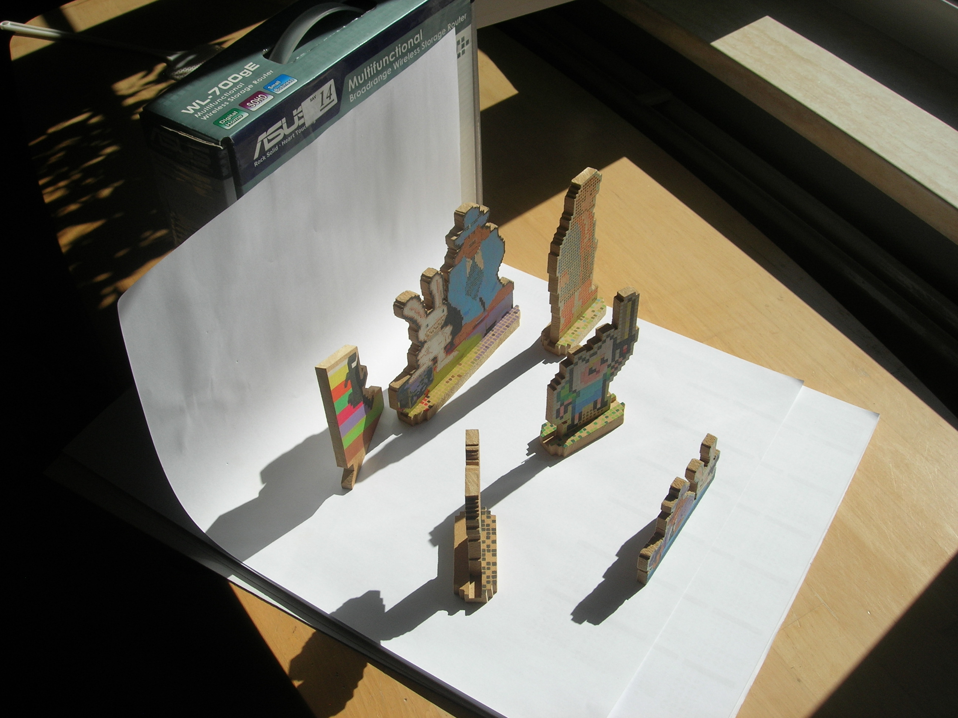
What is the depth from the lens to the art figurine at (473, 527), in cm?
80.0
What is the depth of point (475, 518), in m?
0.784
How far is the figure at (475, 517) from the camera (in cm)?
80.0
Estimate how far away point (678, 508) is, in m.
0.820
